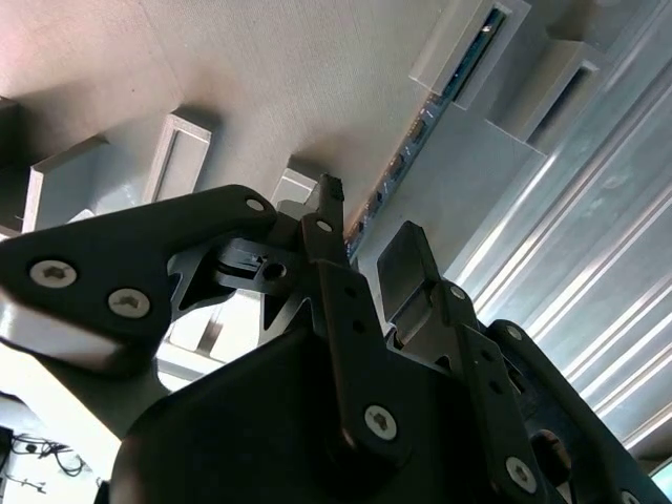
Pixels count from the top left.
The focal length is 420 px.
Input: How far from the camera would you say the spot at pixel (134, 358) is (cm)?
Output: Maybe 6.7 cm.
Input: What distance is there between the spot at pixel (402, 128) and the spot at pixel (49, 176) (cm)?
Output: About 12.8 cm apart.
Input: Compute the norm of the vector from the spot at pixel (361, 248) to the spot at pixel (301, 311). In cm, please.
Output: Straight line: 9.9 cm.
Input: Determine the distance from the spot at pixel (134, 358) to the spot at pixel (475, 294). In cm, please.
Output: My estimate is 18.3 cm.
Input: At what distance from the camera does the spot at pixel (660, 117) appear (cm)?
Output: The camera is 17.3 cm from the spot at pixel (660, 117).
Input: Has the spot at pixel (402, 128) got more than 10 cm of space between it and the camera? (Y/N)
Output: Y
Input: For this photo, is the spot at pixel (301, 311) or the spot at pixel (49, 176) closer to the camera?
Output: The spot at pixel (301, 311), I think.
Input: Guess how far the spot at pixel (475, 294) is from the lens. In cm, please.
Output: The spot at pixel (475, 294) sits about 21.6 cm away.
